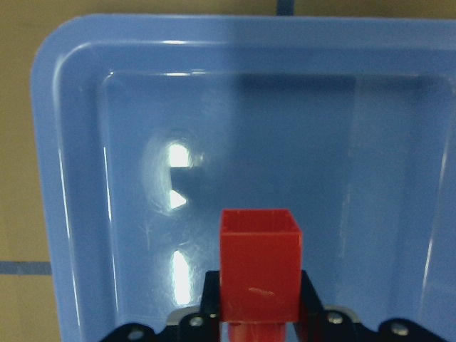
From one end to the other, the red block is roughly 0.05 m.
Side to side, the width of the red block is about 0.03 m.
Along the camera's viewing axis, the red block is 0.12 m out.
